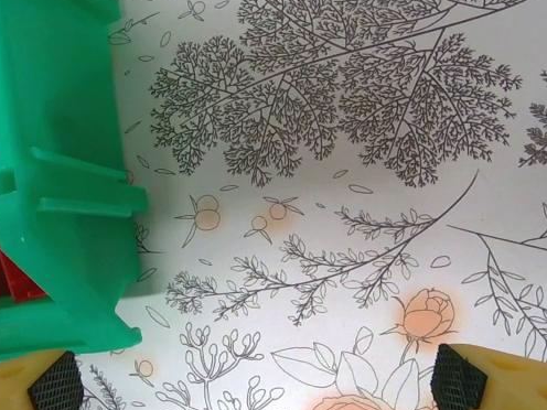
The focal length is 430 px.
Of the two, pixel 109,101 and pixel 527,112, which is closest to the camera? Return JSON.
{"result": "pixel 527,112"}

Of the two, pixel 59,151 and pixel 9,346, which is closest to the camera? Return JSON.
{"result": "pixel 59,151"}

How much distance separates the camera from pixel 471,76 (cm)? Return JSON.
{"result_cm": 16.0}

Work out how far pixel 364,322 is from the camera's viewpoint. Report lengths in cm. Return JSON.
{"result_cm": 16.3}

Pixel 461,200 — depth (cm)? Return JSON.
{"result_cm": 15.8}

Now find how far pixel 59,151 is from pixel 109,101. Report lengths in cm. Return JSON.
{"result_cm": 5.6}

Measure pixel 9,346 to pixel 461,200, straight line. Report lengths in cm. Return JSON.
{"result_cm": 17.8}

